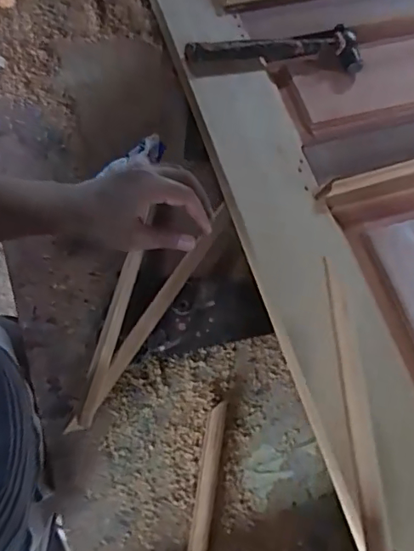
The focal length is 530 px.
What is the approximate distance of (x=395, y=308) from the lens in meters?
0.640

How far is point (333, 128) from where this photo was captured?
2.430 feet

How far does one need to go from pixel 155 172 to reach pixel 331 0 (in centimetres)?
50.5

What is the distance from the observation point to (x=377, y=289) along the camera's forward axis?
64.9cm

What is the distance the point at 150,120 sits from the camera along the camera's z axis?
807 mm

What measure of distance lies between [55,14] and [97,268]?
1.688 feet

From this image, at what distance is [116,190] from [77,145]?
329 millimetres

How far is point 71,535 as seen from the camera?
59.4 cm

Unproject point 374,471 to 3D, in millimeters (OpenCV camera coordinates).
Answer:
(154, 181, 495)

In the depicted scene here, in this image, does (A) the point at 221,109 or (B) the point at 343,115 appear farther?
(B) the point at 343,115

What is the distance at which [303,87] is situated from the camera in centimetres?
77.3

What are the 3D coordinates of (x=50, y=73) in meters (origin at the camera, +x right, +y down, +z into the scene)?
(-0.259, -0.334, 0.878)

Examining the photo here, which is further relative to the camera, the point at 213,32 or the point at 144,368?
the point at 213,32

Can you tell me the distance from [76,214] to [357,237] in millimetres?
349

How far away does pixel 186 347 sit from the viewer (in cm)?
68.6

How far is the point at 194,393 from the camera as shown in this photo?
672 millimetres

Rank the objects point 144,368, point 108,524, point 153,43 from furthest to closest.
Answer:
point 153,43, point 144,368, point 108,524

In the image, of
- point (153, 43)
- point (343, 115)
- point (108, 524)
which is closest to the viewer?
point (108, 524)

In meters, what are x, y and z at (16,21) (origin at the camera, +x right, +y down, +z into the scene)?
(-0.334, -0.445, 0.931)

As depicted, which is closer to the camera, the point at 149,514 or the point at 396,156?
the point at 149,514

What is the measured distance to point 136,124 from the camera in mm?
814

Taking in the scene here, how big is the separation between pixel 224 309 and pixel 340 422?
0.710 feet

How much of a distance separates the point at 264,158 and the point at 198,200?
17.2cm
